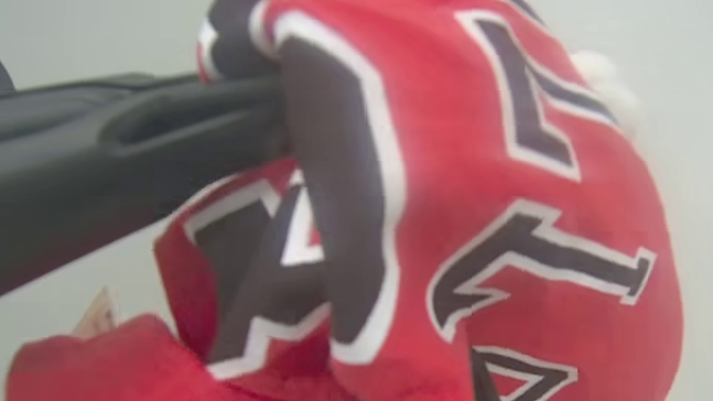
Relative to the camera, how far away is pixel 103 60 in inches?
27.40

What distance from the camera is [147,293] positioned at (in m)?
0.75

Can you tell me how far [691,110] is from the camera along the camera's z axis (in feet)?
1.67

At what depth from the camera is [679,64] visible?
20.26 inches

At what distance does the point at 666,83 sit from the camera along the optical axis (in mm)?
530

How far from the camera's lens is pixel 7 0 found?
64.0 cm

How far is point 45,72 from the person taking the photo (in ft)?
2.21

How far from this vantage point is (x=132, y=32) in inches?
27.65

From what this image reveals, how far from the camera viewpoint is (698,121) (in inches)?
19.97
